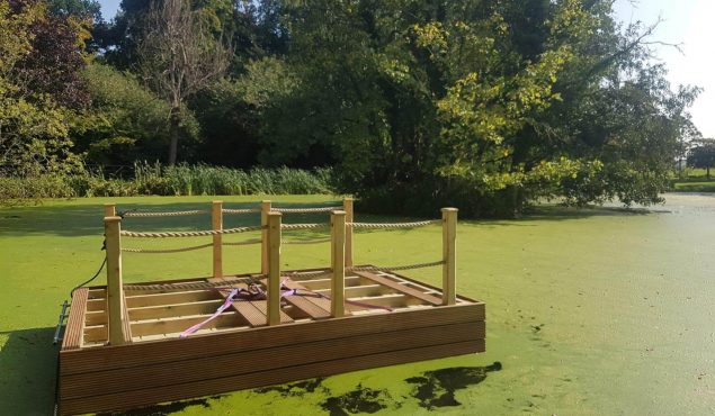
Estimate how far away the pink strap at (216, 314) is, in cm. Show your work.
Opposite edges: (184, 337), (242, 288)
Actual span ≈ 35.6 cm
Apparent span = √((242 − 184)² + (337 − 288)²) = 76 px
Focal length ≈ 610 px
Depth = focal length × actual span / apparent span = 610 × 35.6 / 76 = 285.7 cm
